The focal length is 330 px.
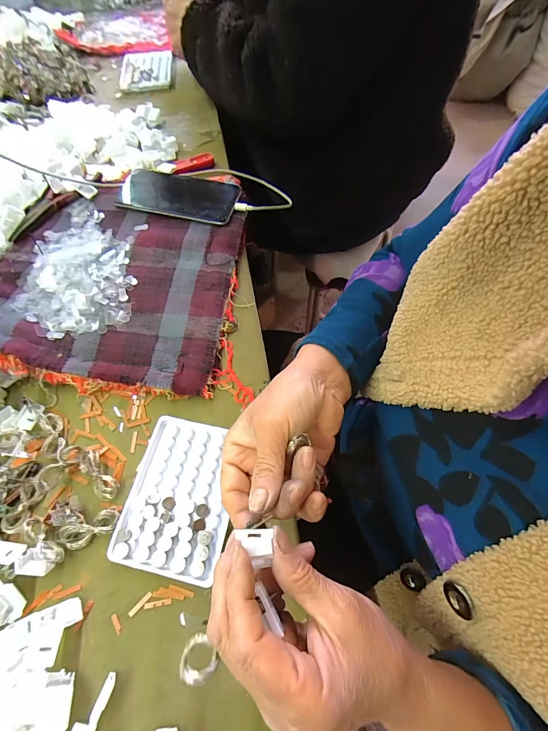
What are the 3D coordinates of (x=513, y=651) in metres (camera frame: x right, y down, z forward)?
(0.144, 0.174, 0.185)

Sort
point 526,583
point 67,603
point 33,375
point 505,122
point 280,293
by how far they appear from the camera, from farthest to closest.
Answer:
1. point 505,122
2. point 280,293
3. point 33,375
4. point 67,603
5. point 526,583

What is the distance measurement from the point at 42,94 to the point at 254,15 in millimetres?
390

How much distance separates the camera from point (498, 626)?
0.633ft

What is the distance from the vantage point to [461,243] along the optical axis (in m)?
0.215

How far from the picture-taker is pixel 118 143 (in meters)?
0.533

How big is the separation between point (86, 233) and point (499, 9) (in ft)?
7.287

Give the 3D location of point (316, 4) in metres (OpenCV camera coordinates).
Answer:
(0.055, -0.473, 0.468)

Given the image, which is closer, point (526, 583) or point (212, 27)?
point (526, 583)

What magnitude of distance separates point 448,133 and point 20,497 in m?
0.846

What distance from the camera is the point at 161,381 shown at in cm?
33.0

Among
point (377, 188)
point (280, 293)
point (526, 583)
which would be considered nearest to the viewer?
point (526, 583)

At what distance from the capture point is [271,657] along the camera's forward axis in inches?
5.39

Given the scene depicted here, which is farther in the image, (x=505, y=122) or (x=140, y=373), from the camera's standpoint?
(x=505, y=122)

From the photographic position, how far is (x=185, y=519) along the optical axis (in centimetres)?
27.0

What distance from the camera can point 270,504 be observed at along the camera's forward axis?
194 mm

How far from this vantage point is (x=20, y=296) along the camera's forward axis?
38.0 cm

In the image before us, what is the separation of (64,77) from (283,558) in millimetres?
893

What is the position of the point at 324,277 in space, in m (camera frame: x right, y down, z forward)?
(0.136, -0.230, 0.905)

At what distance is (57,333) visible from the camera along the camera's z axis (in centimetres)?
35.5

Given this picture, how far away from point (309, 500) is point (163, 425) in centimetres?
17.3

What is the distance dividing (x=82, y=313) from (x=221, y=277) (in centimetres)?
16.1

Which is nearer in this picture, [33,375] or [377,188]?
[33,375]
